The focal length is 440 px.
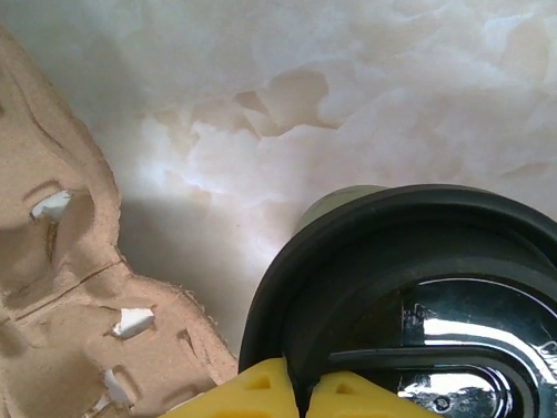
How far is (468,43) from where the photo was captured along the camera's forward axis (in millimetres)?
186

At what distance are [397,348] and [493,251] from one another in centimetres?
2.7

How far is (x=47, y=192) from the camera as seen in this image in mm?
199

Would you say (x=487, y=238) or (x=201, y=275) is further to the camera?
(x=201, y=275)

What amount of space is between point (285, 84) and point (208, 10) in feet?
0.14

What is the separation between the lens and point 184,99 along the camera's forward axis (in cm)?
19.3

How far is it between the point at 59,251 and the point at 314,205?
0.352ft

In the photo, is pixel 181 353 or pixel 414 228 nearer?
pixel 414 228

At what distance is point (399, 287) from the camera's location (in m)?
0.08

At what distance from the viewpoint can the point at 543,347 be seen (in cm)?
8.4

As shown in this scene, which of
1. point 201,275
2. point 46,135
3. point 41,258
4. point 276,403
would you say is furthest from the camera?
point 201,275

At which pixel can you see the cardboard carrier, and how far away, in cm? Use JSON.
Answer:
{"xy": [53, 292], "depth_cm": 16.4}

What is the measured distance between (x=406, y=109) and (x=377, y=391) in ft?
0.47

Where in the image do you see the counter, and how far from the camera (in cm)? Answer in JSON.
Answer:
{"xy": [453, 70], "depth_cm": 18.8}

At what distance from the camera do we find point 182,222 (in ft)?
0.67

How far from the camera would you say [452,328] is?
8.5 centimetres

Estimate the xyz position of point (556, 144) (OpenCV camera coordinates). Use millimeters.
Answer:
(127, -29, 193)

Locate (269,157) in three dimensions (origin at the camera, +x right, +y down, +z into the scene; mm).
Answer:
(-4, -23, 197)

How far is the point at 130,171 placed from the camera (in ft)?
0.65
